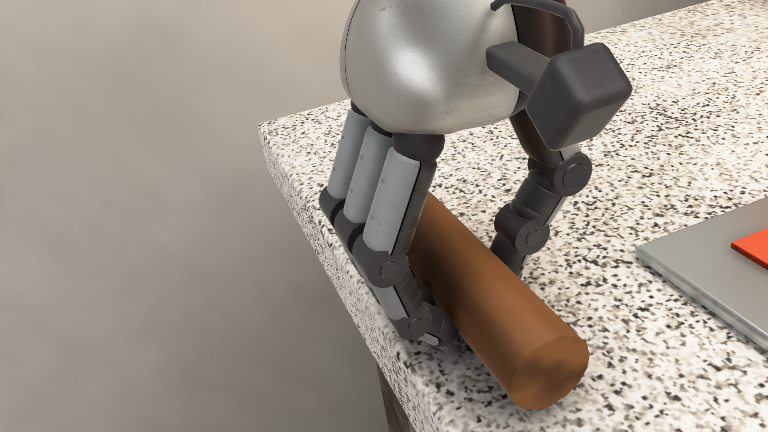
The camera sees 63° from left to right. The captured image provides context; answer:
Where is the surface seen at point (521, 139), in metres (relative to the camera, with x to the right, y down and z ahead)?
(0.061, -0.034, 0.276)

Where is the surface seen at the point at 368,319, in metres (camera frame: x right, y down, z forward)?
(-0.008, 0.057, 0.343)

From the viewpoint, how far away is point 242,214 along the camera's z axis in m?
0.808

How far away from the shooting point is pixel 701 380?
0.863 feet

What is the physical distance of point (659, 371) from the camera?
0.270 m

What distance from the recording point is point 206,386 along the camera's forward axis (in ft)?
2.995

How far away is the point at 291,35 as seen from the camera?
727 mm

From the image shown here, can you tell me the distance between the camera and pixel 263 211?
0.818 m

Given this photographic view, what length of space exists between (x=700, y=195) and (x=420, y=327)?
0.219 metres

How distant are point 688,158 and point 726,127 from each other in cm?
5.6

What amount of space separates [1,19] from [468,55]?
23.22 inches

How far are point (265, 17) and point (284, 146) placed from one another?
0.257 m

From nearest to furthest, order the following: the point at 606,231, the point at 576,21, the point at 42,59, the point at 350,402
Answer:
the point at 576,21 < the point at 606,231 < the point at 42,59 < the point at 350,402

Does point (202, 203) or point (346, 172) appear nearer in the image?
point (346, 172)

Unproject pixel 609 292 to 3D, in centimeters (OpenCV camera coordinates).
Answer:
(11.4, 3.9, 31.7)

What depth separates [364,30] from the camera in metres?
0.218

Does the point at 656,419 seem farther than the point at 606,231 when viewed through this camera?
No

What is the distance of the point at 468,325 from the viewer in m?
0.261

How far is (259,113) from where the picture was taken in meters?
0.756

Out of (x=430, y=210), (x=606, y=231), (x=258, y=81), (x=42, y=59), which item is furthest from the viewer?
(x=258, y=81)

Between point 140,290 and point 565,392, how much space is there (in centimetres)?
67.4

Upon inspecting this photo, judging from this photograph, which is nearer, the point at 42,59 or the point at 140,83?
the point at 42,59

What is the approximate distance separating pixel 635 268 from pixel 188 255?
2.009 feet
